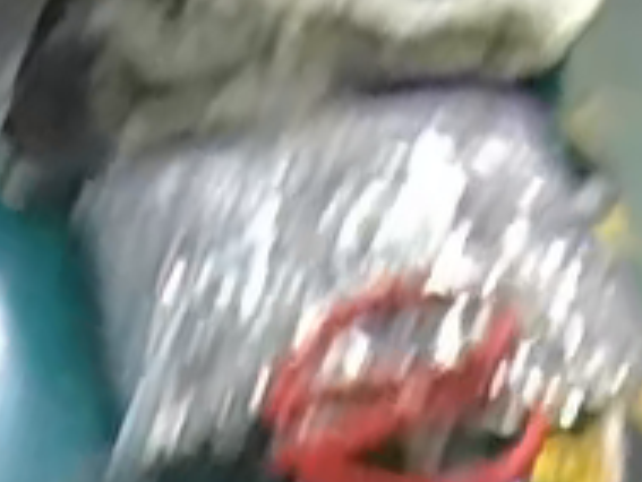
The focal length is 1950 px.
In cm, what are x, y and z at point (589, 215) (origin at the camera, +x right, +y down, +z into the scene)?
(12.4, -1.2, 89.9)

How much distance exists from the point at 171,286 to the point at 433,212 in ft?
0.40

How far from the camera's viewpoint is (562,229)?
0.86m

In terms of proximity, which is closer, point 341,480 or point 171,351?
point 341,480

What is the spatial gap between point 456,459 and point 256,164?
0.617 feet

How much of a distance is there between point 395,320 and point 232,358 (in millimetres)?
83

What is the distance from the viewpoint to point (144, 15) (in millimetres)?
975

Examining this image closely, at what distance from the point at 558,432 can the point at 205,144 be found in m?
0.23

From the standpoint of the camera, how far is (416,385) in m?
0.76

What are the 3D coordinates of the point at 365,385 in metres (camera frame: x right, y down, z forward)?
(0.018, 0.057, 0.774)

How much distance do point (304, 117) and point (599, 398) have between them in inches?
8.42

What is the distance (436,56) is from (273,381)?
27.5cm

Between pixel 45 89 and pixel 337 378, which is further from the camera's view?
pixel 45 89

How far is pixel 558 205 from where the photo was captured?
877 mm

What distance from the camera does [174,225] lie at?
0.87 metres

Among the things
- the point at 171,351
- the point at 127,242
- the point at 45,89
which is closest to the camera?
the point at 171,351

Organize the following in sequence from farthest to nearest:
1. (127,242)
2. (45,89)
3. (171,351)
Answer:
1. (45,89)
2. (127,242)
3. (171,351)

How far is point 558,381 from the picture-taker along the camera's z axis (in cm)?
77.7

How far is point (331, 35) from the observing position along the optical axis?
103.0cm

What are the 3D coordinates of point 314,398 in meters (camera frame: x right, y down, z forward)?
(-0.003, 0.063, 0.776)

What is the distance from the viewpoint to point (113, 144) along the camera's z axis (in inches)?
38.16

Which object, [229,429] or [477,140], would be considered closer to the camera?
[229,429]

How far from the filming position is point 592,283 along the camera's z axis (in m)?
0.86
